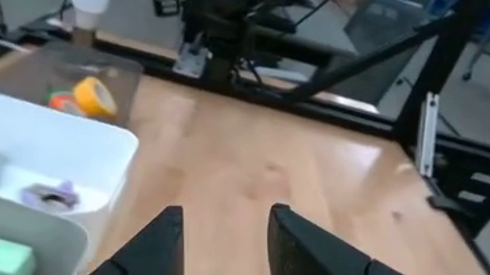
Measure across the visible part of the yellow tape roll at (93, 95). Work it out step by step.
Actual span ≈ 5.8 cm
Edge pixels: (80, 82), (109, 116)
Span in the image = √((109 − 80)² + (116 − 82)²) = 45 px
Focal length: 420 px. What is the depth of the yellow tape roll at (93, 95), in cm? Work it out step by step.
Depth = focal length × actual span / span in the image = 420 × 5.8 / 45 = 54.1 cm
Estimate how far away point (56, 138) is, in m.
0.429
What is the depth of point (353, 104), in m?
0.880
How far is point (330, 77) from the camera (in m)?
0.743
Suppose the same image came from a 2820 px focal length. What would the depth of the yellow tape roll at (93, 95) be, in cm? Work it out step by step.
Depth = focal length × actual span / span in the image = 2820 × 5.8 / 45 = 363.5 cm
